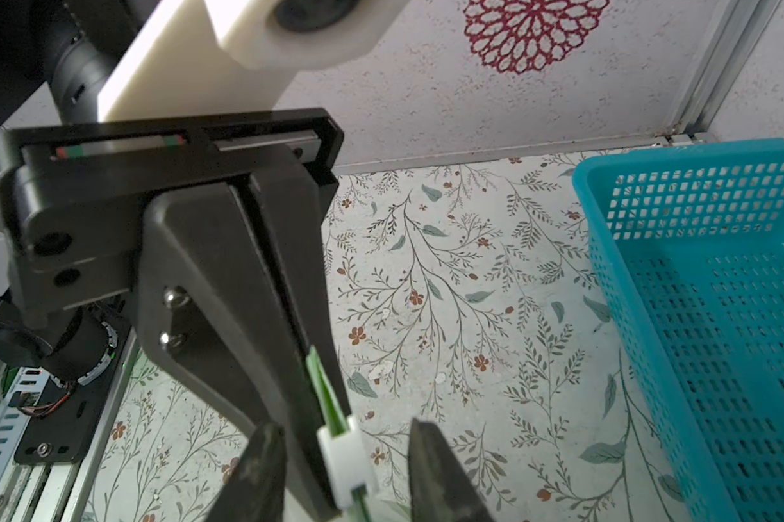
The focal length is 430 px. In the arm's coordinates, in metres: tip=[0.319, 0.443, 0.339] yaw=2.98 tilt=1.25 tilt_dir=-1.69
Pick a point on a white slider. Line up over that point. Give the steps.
White slider: pixel (347, 461)
Where the gripper would land: (349, 450)
Error right in the picture ≈ -0.001 m
Error up in the picture ≈ -0.002 m
Picture right, in the arm's axes = (cos(yaw), sin(yaw)) = (cos(2.98), sin(2.98)) = (-0.987, 0.161)
Picture up, in the arm's axes = (-sin(yaw), cos(yaw)) = (-0.161, -0.987)
Move = error right · picture right + error up · picture up = -0.001 · (-0.987, 0.161) + (-0.002) · (-0.161, -0.987) = (0.001, 0.002) m
Goal = tip + move = (0.319, 0.443) + (0.001, 0.002) = (0.320, 0.445) m
Length of the move = √(0.001² + 0.002²) = 0.002 m
Already lined up (within 0.02 m)? 0.002 < 0.02, so yes
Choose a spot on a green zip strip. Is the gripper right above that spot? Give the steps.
Green zip strip: pixel (323, 388)
Where the gripper would land: (349, 450)
Error right in the picture ≈ -0.006 m
Error up in the picture ≈ 0.011 m
Picture right, in the arm's axes = (cos(yaw), sin(yaw)) = (cos(2.98), sin(2.98)) = (-0.987, 0.161)
Picture up, in the arm's axes = (-sin(yaw), cos(yaw)) = (-0.161, -0.987)
Move = error right · picture right + error up · picture up = -0.006 · (-0.987, 0.161) + 0.011 · (-0.161, -0.987) = (0.004, -0.012) m
Goal = tip + move = (0.319, 0.443) + (0.004, -0.012) = (0.323, 0.431) m
Length of the move = √(0.004² + (-0.012)²) = 0.013 m
Lined up (within 0.02 m)? 0.013 < 0.02, so yes
